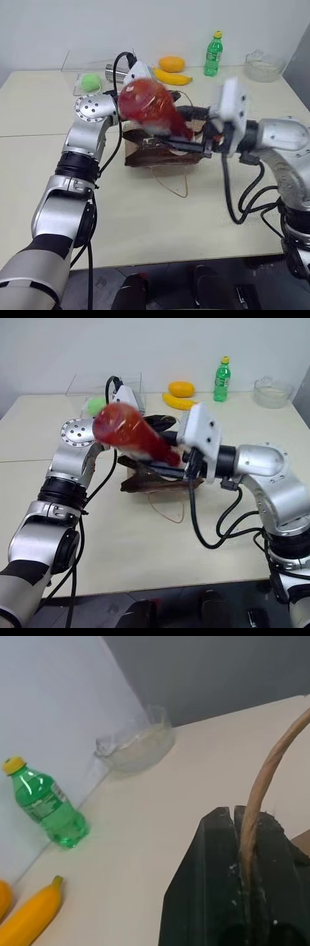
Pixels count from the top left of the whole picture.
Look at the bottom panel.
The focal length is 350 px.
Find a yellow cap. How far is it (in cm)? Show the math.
Pixel: (13, 764)
Edges: (3, 771), (20, 758)
Span in the image = √((20 - 3)² + (771 - 758)²) = 21 px
Actual span ≈ 2.9 cm
Depth = focal length · actual span / span in the image = 350 · 2.9 / 21 = 48.3 cm
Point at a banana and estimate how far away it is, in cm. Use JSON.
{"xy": [3, 942], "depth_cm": 39.6}
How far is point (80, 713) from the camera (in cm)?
69.1
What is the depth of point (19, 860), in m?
0.55
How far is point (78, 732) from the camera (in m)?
0.68
